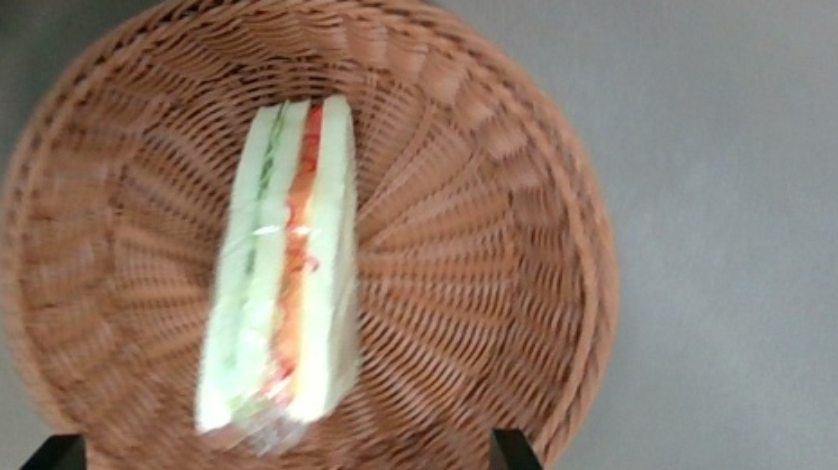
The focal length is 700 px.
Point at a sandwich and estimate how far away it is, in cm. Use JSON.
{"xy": [280, 267], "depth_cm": 28.3}
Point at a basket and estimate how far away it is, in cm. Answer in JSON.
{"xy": [507, 267], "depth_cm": 35.9}
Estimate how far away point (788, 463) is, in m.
0.387
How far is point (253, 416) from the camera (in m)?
0.258
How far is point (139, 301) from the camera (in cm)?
37.3
